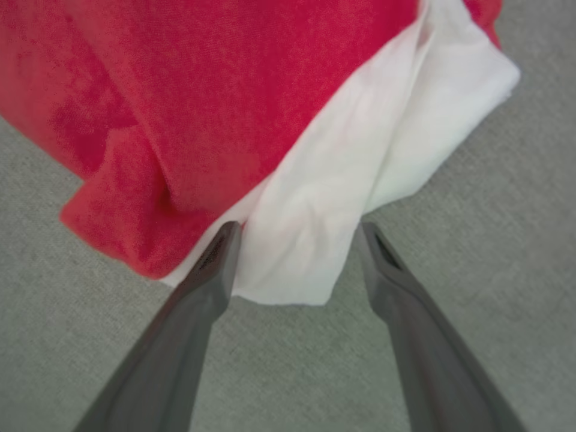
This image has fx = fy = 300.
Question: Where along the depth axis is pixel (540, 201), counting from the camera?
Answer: ~12.8 centimeters.

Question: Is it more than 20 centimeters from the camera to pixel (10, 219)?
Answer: No.

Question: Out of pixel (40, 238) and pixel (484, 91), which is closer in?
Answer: Pixel (484, 91).

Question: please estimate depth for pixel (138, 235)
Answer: ~10.7 centimeters.

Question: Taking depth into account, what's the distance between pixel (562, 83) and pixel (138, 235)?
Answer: ~19.6 centimeters.

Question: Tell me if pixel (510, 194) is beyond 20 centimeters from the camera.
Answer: No.

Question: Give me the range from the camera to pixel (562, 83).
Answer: ~12.6 centimeters.

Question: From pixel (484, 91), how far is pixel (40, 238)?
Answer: ~19.6 centimeters.

